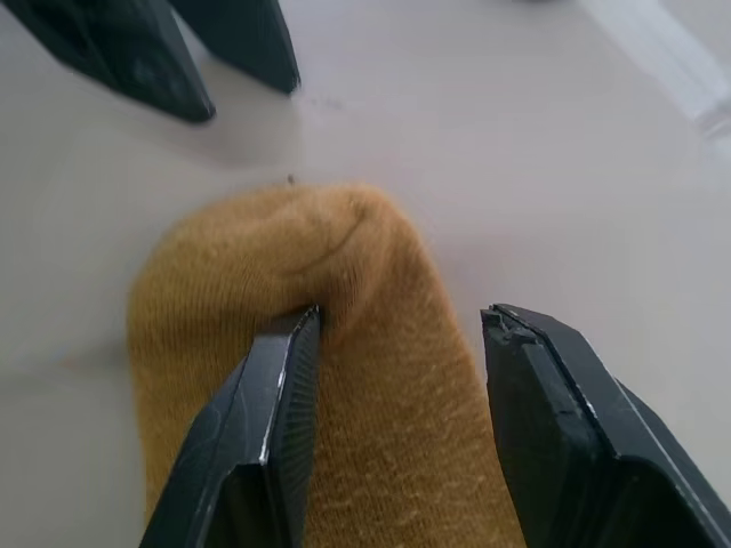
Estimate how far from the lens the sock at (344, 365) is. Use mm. about 100 mm
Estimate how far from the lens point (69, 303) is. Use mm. about 97 mm
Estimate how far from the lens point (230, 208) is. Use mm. about 109 mm
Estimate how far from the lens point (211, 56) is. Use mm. about 143 mm
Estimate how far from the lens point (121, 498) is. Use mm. about 83 mm
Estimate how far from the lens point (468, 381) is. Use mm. about 100 mm
